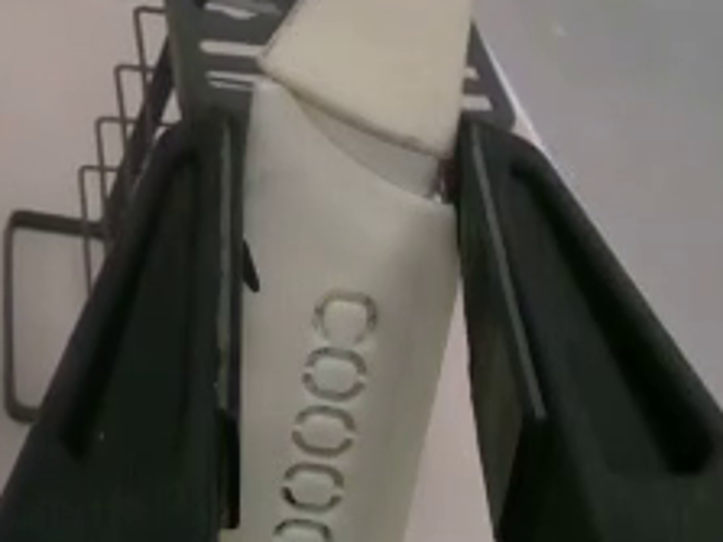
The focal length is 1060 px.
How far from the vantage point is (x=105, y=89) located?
665 mm

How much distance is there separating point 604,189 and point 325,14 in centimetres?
69.0

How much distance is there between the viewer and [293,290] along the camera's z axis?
4.57 inches

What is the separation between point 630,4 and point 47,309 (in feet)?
1.57

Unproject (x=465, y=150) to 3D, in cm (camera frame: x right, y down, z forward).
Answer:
(1.1, -1.3, 11.7)

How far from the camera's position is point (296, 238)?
115 millimetres

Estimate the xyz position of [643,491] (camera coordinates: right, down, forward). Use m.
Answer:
(0.020, 0.016, 0.080)

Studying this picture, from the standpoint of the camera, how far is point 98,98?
65.4 centimetres

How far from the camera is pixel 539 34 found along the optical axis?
2.783ft

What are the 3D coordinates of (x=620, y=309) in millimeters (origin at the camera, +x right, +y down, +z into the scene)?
(23, 3, 97)

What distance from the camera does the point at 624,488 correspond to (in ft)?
0.26

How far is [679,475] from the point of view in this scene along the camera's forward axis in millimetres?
85

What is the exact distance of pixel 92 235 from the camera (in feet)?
1.86

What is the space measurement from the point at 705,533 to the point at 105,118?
0.62m

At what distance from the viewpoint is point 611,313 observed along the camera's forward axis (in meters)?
0.10

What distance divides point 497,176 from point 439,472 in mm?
508
